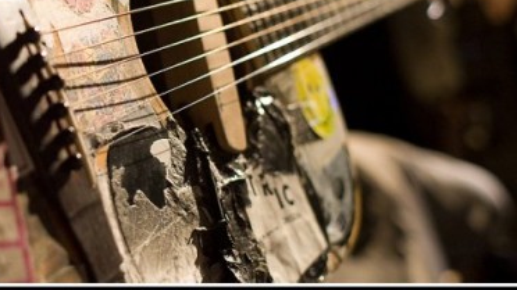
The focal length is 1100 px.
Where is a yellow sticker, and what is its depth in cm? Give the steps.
Pixel: (314, 96)
Endpoints: (303, 58), (327, 136)
Size in pixels = √((327 - 303)² + (136 - 58)²) = 82 px
Physical size ≈ 5.1 cm
Distance from the camera = focal length · physical size / size in pixels = 1100 · 5.1 / 82 = 68.4 cm
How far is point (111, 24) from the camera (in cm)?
52.7
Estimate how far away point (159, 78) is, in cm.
54.4
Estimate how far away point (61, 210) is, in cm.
47.3
